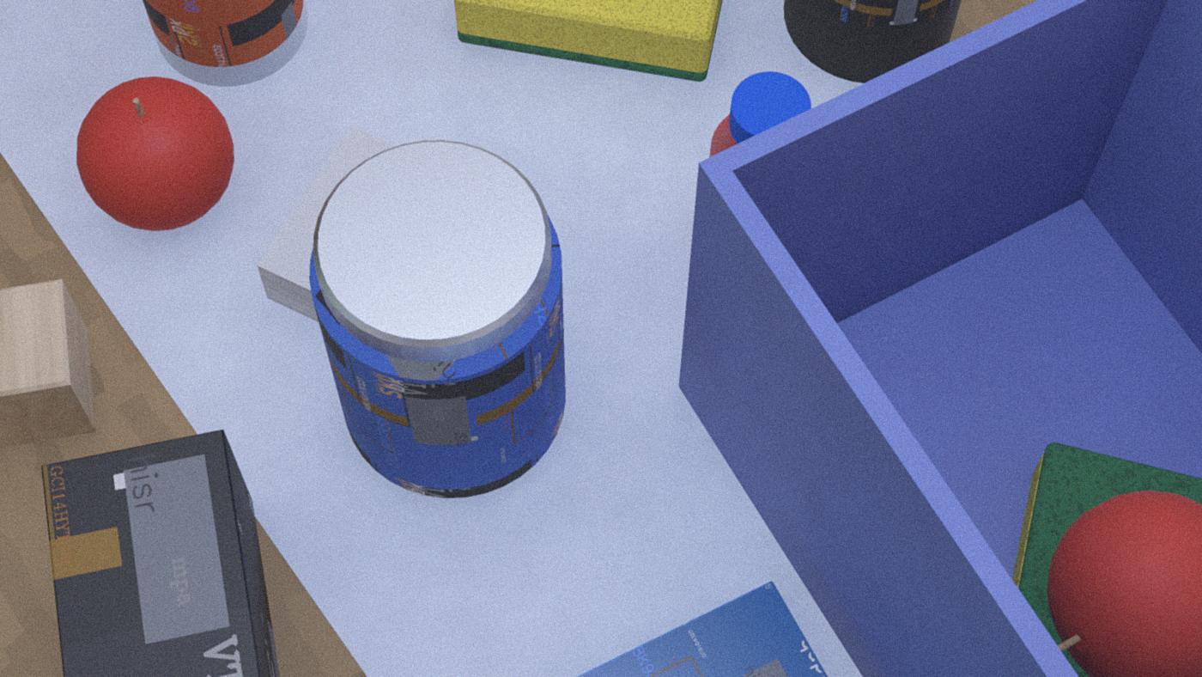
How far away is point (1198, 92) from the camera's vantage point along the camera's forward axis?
0.718 meters

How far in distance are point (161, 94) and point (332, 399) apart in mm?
140

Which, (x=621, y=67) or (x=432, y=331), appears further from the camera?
(x=621, y=67)

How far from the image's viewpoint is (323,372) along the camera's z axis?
0.798 meters

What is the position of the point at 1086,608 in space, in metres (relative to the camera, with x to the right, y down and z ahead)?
(0.163, 0.091, 0.663)

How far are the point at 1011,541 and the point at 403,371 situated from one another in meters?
0.253

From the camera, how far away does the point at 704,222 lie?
26.27 inches

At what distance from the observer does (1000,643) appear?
0.589 meters

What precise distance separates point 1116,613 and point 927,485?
0.106 m

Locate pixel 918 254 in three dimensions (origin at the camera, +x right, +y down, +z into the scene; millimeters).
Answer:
(127, -33, 789)

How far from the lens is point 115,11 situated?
0.878 m

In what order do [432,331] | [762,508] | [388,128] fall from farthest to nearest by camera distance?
[388,128] > [762,508] > [432,331]

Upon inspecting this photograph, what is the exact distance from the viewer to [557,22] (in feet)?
2.765

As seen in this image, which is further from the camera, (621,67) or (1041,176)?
(621,67)

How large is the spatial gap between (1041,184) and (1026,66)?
0.110 m

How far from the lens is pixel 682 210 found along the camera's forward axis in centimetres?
83.3

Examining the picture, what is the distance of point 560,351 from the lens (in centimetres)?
72.9

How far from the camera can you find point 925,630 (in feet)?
2.128

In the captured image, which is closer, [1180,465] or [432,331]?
[432,331]

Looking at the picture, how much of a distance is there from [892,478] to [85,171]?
14.37 inches

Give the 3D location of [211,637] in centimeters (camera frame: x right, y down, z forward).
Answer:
(-13.3, 10.2, 67.5)

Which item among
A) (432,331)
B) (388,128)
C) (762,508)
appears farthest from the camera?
(388,128)

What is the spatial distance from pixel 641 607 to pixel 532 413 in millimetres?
88
